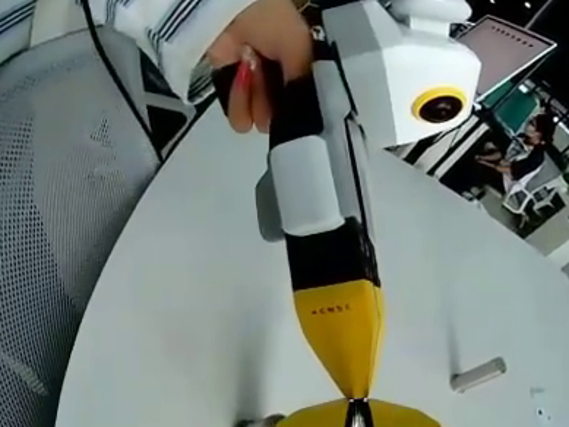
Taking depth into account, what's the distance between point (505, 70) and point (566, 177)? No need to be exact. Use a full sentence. A string stretched from point (505, 70) to point (566, 177) would measure 155 in.
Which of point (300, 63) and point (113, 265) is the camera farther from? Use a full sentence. Out of point (300, 63) and point (113, 265), the one further from the camera is point (113, 265).
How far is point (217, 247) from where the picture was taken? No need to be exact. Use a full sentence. Seen from the camera, point (217, 247) lies at a depth of 11 in.
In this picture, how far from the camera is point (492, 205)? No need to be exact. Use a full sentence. The distance from the camera to point (492, 205) is 99 in.
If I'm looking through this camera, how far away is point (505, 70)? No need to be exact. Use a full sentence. Point (505, 70) lies at roughly 19 in from the camera.
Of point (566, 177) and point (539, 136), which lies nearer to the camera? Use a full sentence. The nearer to the camera, of point (566, 177) and point (539, 136), is point (539, 136).
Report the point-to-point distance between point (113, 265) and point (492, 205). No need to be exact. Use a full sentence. The distance separating point (113, 265) and point (492, 205) is roughly 123 in.
